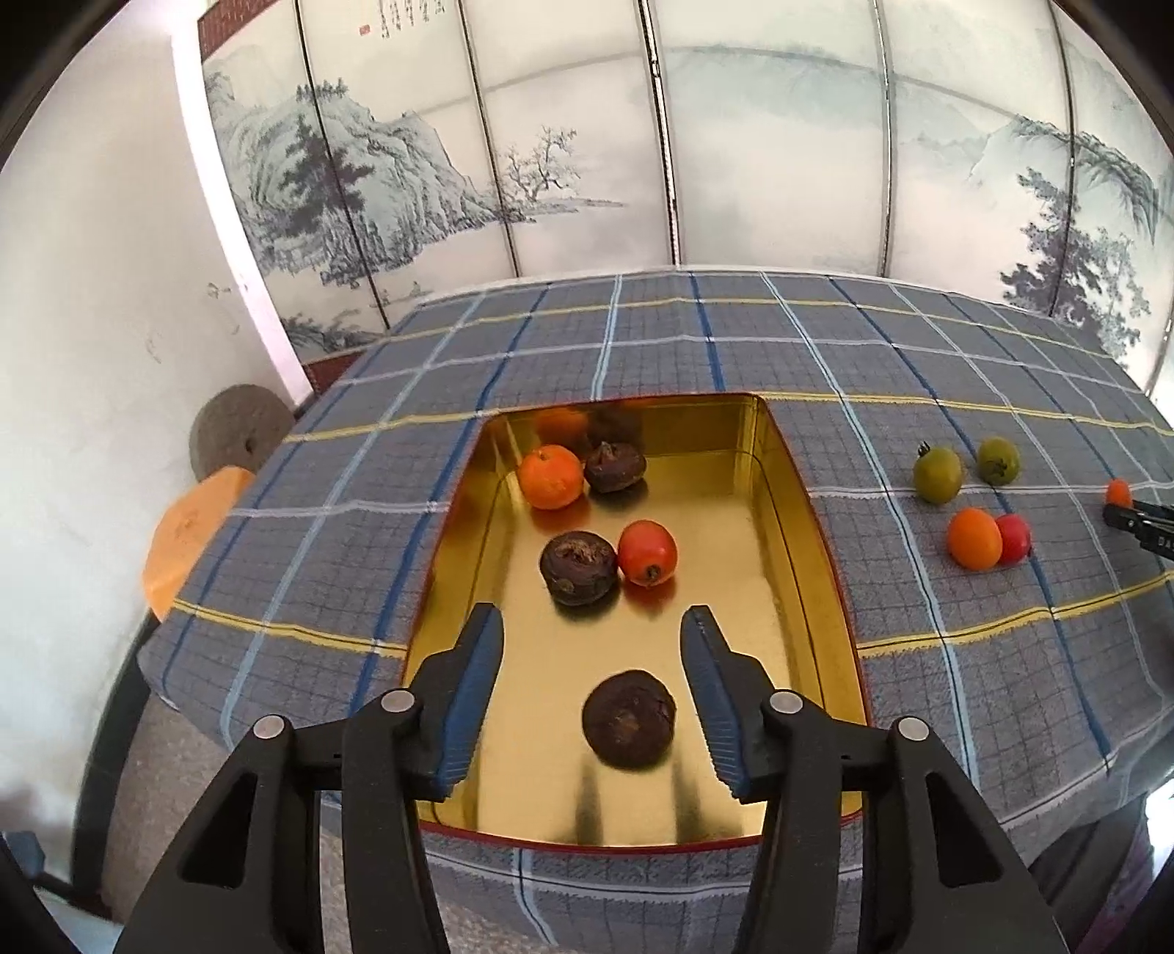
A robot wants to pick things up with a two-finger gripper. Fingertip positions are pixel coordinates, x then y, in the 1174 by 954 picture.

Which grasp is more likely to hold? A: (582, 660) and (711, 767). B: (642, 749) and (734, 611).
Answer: A

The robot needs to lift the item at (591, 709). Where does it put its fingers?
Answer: [[561, 739], [701, 707]]

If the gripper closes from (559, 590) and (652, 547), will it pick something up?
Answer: No

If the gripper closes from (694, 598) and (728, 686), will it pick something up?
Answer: No

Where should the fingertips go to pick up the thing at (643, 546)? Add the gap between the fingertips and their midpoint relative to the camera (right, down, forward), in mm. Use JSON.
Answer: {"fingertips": [[531, 601], [678, 536]], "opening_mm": 87, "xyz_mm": [9, 38, 237]}

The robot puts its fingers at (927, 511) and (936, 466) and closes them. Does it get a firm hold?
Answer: Yes

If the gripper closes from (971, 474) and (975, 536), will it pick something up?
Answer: No

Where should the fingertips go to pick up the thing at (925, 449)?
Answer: [[886, 465], [974, 511]]

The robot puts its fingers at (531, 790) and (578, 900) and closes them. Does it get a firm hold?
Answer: Yes

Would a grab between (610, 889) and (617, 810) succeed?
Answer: Yes

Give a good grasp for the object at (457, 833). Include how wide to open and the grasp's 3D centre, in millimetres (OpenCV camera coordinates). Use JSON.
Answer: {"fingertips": [[591, 879], [594, 818]], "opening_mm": 26, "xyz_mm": [1, 129, 129]}

